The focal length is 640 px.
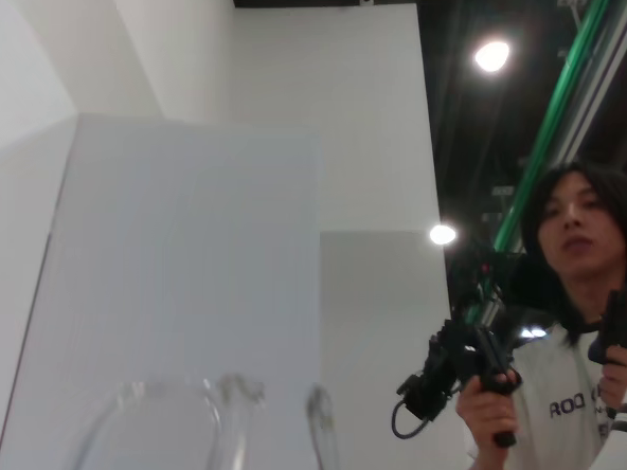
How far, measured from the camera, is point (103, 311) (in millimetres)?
878

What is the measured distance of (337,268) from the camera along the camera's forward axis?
6.632 feet

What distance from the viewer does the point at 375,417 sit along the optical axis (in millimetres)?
1766

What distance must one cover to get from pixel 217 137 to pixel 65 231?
0.278m

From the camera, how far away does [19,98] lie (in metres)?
0.879

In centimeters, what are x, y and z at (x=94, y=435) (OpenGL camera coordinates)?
(-26.6, -24.4, -79.2)

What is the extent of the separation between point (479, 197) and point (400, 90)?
257.2 centimetres

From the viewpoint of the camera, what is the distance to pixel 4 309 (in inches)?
31.93

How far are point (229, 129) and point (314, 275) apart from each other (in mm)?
303

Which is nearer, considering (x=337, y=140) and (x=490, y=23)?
(x=337, y=140)

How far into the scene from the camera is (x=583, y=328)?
1.110m

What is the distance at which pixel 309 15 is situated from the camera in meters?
2.623

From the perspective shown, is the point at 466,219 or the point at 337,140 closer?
the point at 337,140

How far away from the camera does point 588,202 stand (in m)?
1.115

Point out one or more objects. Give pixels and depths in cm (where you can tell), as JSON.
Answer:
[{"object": "person", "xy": [574, 326], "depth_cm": 113.5}, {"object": "glasses", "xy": [227, 426]}]

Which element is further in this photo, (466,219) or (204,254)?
(466,219)

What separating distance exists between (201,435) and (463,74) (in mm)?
3637

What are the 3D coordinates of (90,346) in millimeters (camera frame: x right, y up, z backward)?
(-292, -147, -851)
